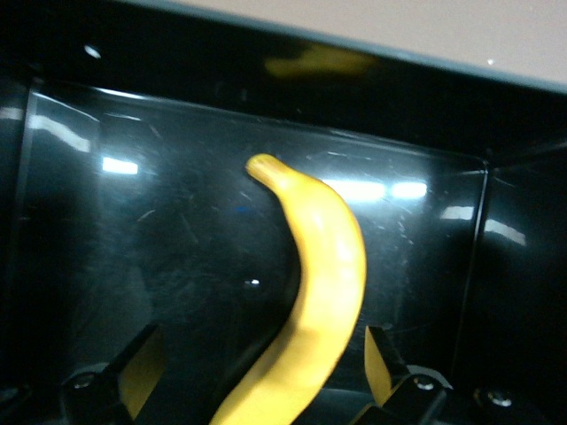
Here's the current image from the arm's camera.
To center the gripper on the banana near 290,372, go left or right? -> Right
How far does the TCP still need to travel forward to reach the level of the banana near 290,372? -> Approximately 20 millimetres
